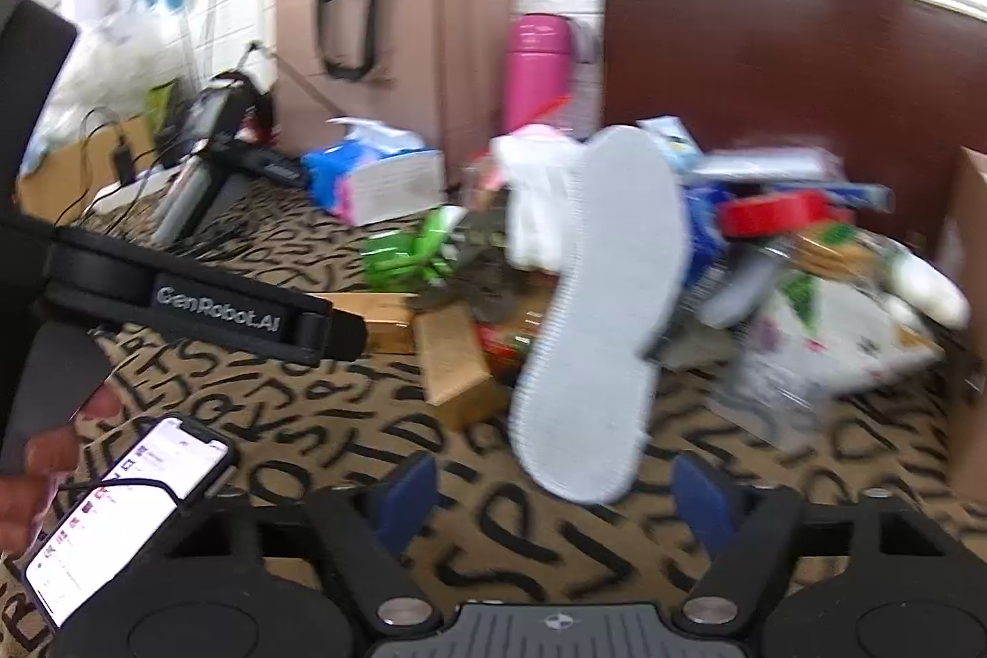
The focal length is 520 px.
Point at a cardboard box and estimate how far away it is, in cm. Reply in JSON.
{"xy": [461, 390], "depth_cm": 23.7}
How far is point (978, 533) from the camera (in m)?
0.175
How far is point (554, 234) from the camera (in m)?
0.246
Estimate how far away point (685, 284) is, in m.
0.285
